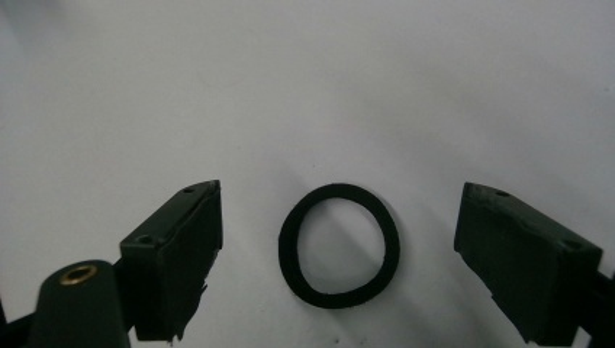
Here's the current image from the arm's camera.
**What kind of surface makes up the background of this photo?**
It is a plain, pale grey surface that looks smooth and mostly bare.

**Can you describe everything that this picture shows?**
A thin black ring lies on a plain, pale grey surface. Two dark gripper jaws reach in from the lower left and lower right, one on either side of it. Faint, soft shadows fall across the otherwise bare surface.

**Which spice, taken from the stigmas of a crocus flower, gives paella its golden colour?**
Saffron

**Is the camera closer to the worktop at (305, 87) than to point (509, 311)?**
No.

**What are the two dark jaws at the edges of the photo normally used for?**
Gripping and picking things up

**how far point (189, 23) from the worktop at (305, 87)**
9.5 cm.

